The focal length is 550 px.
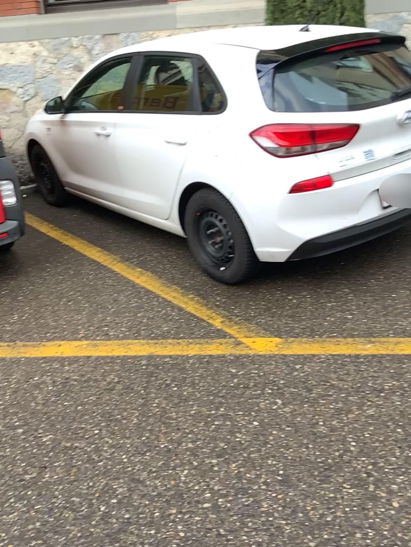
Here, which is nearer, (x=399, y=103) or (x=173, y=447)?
(x=173, y=447)

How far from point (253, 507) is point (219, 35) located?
270cm

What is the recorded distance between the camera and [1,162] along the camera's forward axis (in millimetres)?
3644

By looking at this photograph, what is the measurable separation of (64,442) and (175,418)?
0.47m

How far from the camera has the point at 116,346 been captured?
115 inches

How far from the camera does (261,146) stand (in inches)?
116

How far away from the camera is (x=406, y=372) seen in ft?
8.18

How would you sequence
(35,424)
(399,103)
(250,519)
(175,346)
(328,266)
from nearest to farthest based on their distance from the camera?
(250,519)
(35,424)
(175,346)
(399,103)
(328,266)

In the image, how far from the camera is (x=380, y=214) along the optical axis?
313 centimetres

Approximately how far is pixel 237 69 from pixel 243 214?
82cm

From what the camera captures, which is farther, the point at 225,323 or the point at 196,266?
the point at 196,266

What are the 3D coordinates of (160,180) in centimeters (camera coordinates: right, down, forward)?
(-30, -62, 367)

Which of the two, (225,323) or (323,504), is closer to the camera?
(323,504)

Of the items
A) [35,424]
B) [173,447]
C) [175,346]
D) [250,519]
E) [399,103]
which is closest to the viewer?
[250,519]

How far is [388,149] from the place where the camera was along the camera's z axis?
311cm

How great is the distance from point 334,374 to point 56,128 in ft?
10.9

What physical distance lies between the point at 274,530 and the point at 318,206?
1724mm

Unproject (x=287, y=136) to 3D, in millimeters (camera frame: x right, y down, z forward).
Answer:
(432, -725, 2913)

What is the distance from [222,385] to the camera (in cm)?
255

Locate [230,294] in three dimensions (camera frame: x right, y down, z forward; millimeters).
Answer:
(150, 128, 3358)

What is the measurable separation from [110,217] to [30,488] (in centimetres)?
312

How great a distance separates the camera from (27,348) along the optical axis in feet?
9.75

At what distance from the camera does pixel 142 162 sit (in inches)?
148
